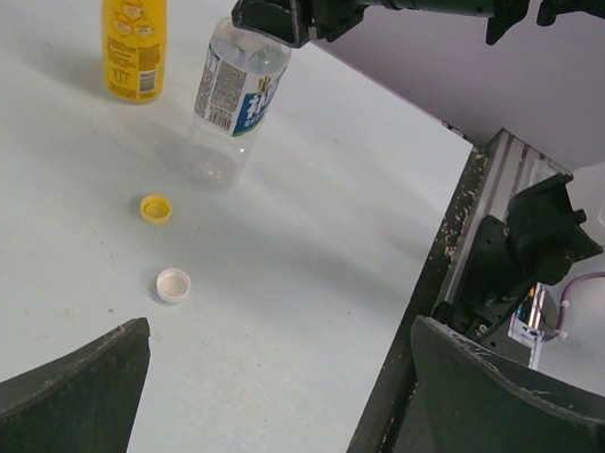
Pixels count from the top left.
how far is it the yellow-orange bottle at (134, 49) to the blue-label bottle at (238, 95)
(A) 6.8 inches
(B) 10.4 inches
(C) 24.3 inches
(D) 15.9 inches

(A) 6.8 inches

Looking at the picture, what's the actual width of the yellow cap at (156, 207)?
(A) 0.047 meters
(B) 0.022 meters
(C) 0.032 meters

(C) 0.032 meters

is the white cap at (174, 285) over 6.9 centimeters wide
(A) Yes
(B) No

(B) No

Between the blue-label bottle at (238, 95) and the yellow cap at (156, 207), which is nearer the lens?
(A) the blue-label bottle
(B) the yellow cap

(A) the blue-label bottle

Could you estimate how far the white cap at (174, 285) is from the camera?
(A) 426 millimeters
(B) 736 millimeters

(A) 426 millimeters

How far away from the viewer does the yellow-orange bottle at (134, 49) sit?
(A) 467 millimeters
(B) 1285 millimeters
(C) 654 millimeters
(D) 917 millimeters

(A) 467 millimeters

